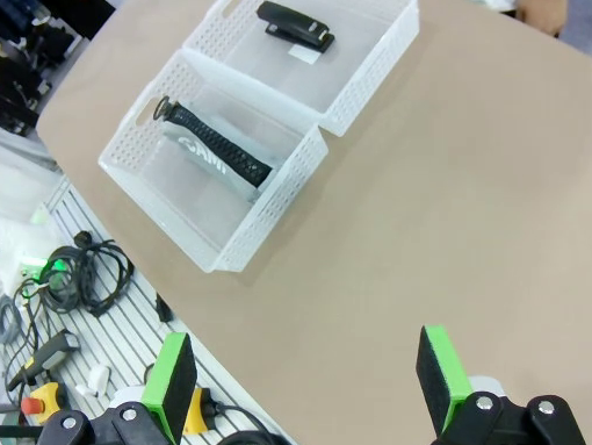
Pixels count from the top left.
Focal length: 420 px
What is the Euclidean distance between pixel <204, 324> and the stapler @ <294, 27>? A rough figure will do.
43 centimetres.
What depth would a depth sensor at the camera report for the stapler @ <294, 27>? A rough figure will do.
56 centimetres.
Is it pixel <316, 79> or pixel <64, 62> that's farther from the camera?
Pixel <64, 62>.
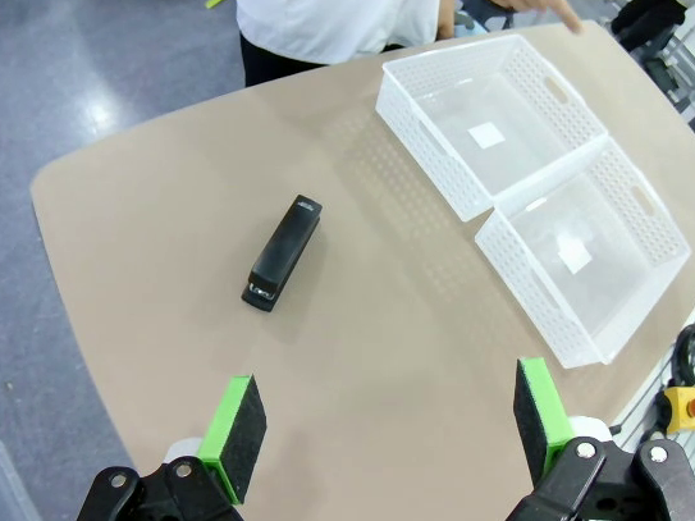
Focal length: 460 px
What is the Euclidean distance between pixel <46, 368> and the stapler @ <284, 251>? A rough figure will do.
111 centimetres.
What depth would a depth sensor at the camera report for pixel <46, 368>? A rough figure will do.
111 centimetres.
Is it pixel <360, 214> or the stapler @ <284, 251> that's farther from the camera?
Pixel <360, 214>.
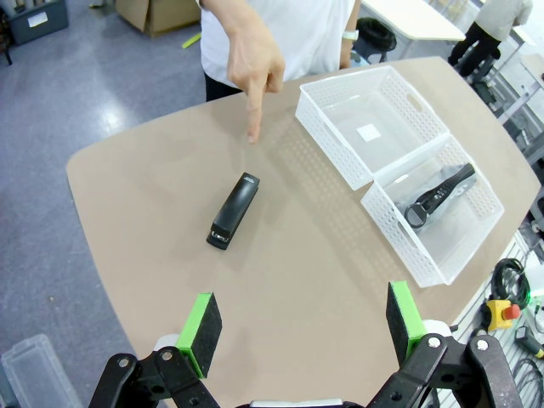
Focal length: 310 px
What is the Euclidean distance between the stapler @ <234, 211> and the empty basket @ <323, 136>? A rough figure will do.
23 centimetres.
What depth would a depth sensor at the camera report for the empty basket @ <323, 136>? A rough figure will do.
55 centimetres.
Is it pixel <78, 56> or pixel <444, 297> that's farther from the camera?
Pixel <78, 56>.
